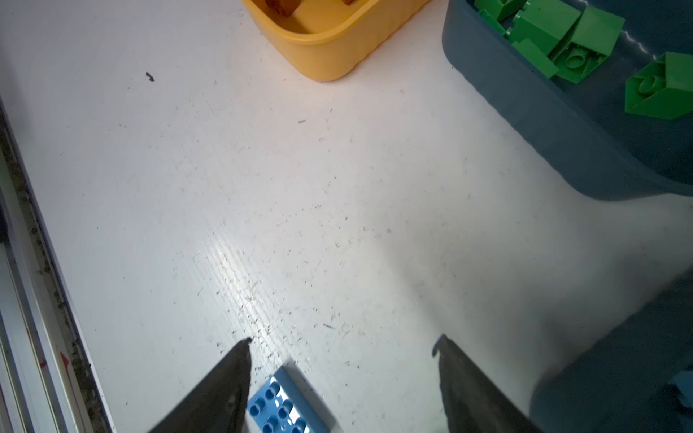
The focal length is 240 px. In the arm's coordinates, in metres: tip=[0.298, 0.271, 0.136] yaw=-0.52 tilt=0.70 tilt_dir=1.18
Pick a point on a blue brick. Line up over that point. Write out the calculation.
Blue brick: at (285, 407)
Where the gripper would land: (357, 306)
Gap right in the picture ≈ -0.055 m
Gap up in the picture ≈ -0.066 m
Picture right, in the arm's axes = (cos(yaw), sin(yaw)) = (cos(-0.52), sin(-0.52)) = (0.868, -0.497)
Picture up, in the arm's axes = (-sin(yaw), cos(yaw)) = (0.497, 0.868)
Move = gap right × picture right + gap up × picture up = -0.055 × (0.868, -0.497) + (-0.066) × (0.497, 0.868) = (-0.081, -0.030) m
Goal = tip + move = (0.298, 0.271) + (-0.081, -0.030) = (0.217, 0.241) m
Length of the move = √((-0.081)² + (-0.030)²) = 0.086 m
Lined up before the move (within 0.02 m)? 0.086 ≥ 0.02, so no
